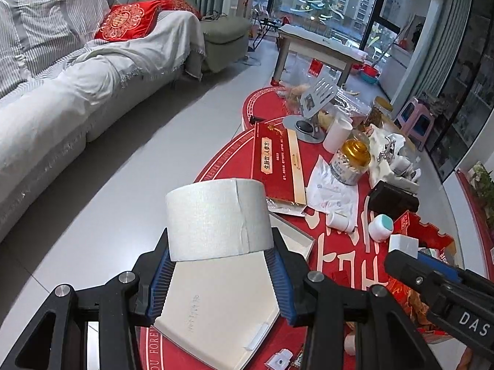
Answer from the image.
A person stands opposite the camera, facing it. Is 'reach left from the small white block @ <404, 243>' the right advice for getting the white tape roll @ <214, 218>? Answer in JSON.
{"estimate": "no"}
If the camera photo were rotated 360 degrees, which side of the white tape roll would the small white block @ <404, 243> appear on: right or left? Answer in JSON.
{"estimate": "right"}
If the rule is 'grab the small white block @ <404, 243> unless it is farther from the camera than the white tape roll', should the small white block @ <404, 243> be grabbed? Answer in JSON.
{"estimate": "no"}
